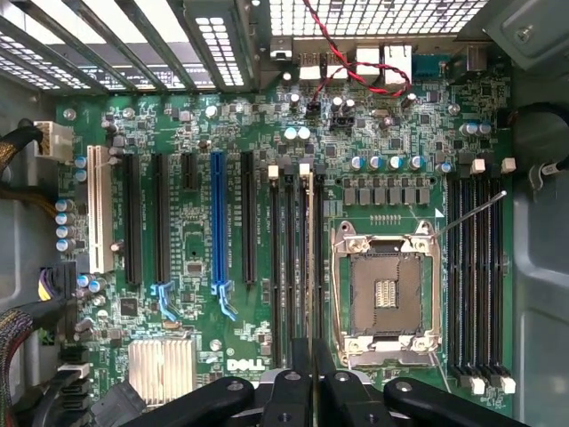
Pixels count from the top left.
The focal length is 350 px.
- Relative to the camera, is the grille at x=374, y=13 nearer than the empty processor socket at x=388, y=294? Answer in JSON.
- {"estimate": true}
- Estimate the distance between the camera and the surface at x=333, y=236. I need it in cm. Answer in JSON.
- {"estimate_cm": 24.8}
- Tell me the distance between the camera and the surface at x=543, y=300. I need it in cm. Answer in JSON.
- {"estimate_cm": 22.3}
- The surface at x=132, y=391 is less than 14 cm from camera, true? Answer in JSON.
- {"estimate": false}
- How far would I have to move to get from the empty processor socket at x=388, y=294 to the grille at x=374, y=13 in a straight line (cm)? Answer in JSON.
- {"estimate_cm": 17.7}
